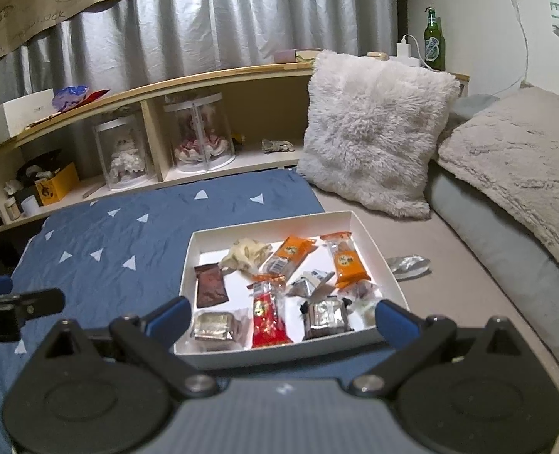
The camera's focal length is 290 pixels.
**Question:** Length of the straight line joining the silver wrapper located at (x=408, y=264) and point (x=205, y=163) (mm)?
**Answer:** 613

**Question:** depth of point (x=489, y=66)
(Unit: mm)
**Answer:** 629

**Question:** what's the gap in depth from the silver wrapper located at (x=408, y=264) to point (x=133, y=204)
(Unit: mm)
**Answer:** 205

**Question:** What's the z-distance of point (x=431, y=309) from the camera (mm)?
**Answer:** 417

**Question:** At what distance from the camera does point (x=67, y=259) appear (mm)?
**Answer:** 532

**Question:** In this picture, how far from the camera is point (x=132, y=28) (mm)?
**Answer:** 767

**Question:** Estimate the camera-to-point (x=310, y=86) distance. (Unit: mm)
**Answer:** 690

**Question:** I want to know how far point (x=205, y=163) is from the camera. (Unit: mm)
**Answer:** 812

